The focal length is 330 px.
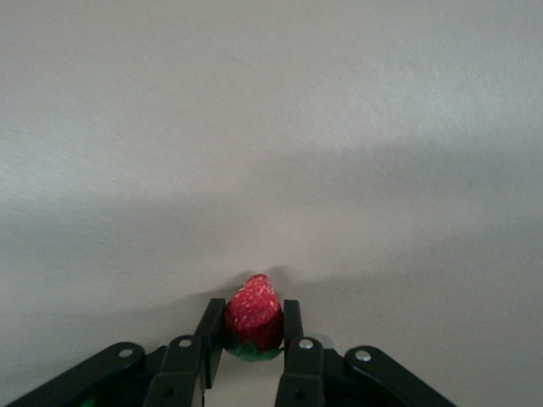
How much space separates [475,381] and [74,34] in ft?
0.91

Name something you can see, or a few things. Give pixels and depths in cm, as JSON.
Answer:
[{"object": "strawberry", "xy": [253, 315], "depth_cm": 14.1}]

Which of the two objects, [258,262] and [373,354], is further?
[258,262]

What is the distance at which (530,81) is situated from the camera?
168 mm

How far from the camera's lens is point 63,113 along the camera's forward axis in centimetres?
15.7

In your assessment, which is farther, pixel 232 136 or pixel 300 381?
pixel 232 136

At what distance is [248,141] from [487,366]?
0.18 m

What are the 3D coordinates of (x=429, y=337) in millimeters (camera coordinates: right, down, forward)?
(86, 73, 181)

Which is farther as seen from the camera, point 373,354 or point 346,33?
point 346,33

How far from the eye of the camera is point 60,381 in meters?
0.10

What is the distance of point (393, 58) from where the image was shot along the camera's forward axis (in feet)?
0.53

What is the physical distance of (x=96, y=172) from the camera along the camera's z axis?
161mm

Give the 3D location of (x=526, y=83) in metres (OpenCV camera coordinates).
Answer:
(0.130, -0.064, 0.168)

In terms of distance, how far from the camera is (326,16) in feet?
0.52

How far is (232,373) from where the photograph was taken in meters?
0.18

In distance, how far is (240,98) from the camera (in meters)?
0.16

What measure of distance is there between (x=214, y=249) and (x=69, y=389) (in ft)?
0.28

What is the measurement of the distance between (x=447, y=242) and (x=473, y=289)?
0.03m
